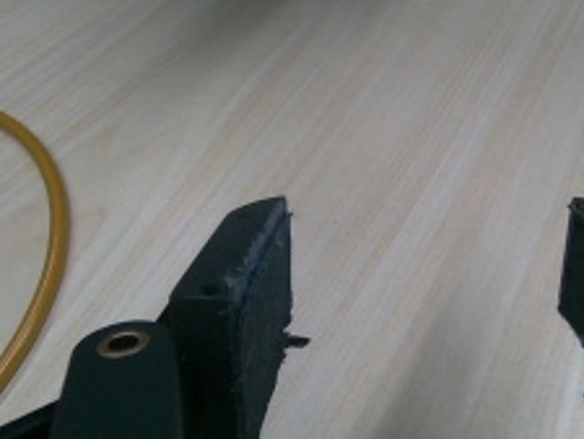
How much distance separates the camera from the surface at (162, 100) (mm)? A rough figure will do. Spell it out.
two hundred twenty-four millimetres
Is the gap between the camera and the surface at (569, 45) smaller than 480 millimetres? True or false?
true
Not the pixel distance, the real one: how far is the surface at (569, 45) from the surface at (468, 185) (mm)? A rough figure will do. Spell it out.
ninety millimetres
Tell me the distance between the camera and the surface at (149, 370). In mm, please. A rough figure will do. Spell it out.
sixty-seven millimetres
Given the surface at (359, 406) and the surface at (157, 409), return the one closer to the camera.
the surface at (157, 409)
